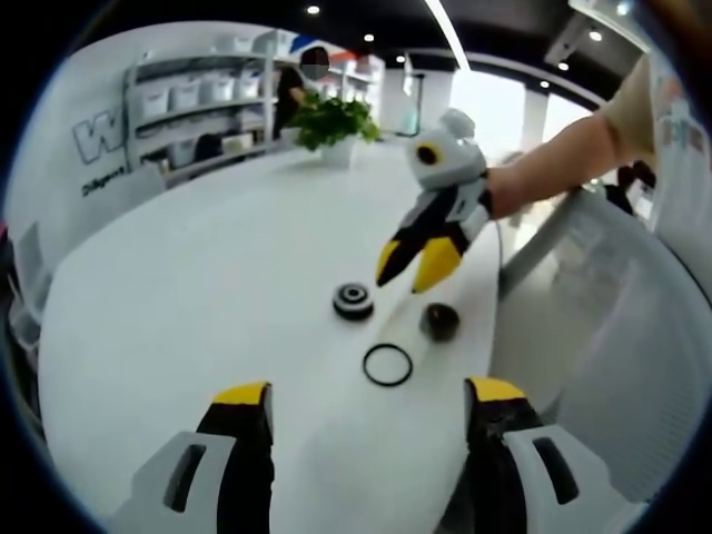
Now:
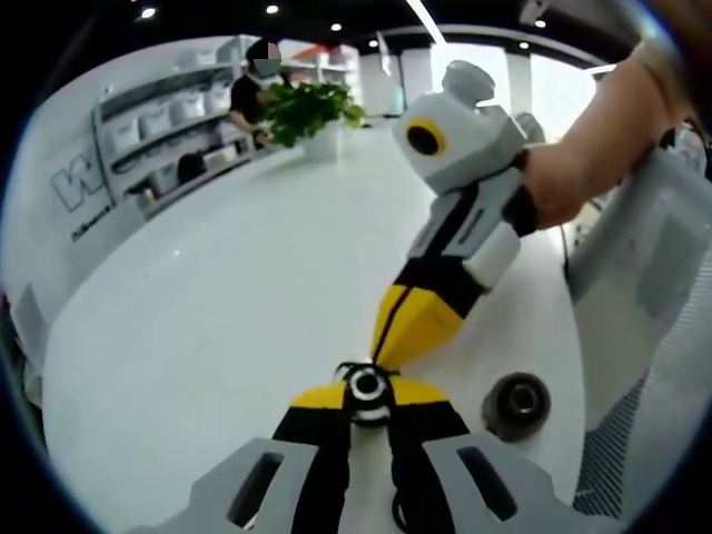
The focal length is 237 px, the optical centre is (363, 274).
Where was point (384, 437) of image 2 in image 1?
[362, 324]
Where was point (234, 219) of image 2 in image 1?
[263, 200]
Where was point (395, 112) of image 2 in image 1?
[407, 132]
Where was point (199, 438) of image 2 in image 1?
[240, 323]
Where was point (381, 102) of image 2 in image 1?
[396, 120]
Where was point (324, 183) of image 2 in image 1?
[337, 186]
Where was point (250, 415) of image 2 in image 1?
[282, 309]
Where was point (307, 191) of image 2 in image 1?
[324, 190]
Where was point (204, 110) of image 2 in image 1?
[231, 95]
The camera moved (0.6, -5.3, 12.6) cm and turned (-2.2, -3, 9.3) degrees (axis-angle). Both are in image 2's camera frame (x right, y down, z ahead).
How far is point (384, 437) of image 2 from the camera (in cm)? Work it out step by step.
In image 1: (362, 324)
Lens distortion: too large to triangulate
Estimated depth ≈ 11.1 cm
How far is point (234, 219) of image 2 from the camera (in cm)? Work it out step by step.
In image 1: (263, 200)
Lens distortion: too large to triangulate
Estimated depth ≈ 40.4 cm
